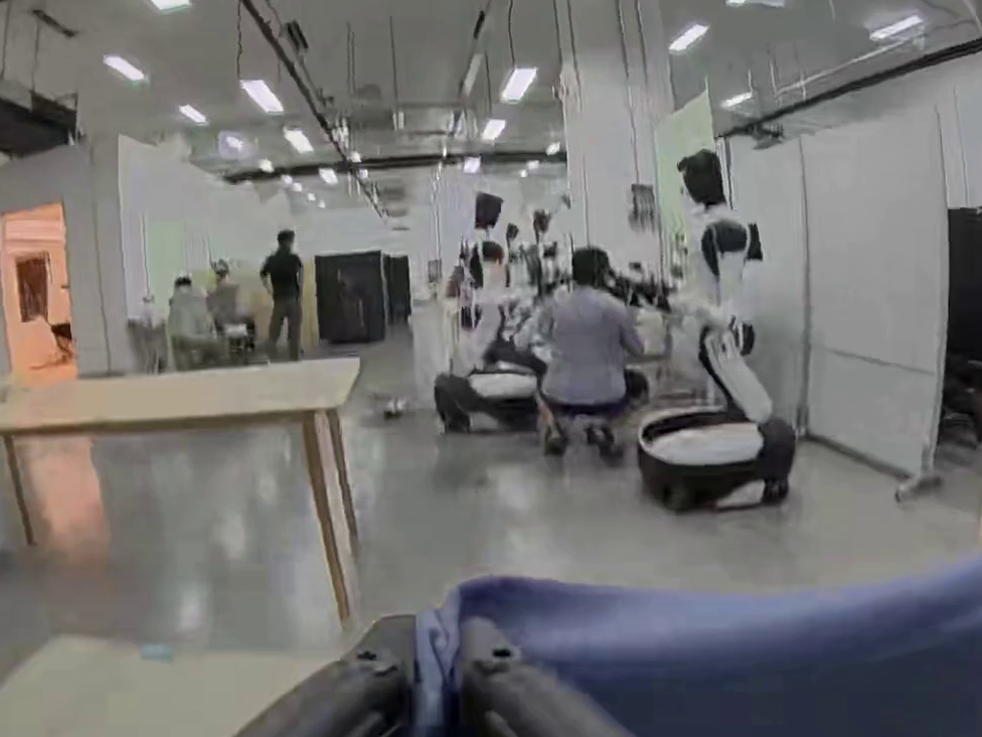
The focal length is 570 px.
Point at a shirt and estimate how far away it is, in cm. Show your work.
Pixel: (586, 324)
Endpoints: (589, 287), (594, 406)
Span in pixels = √((594 − 589)² + (406 − 287)²) = 119 px
Actual span ≈ 61.7 cm
Distance = focal length × actual span / span in pixels = 570 × 61.7 / 119 = 295.5 cm
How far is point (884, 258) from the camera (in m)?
2.215
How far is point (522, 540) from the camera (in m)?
2.263
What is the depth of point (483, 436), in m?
3.663
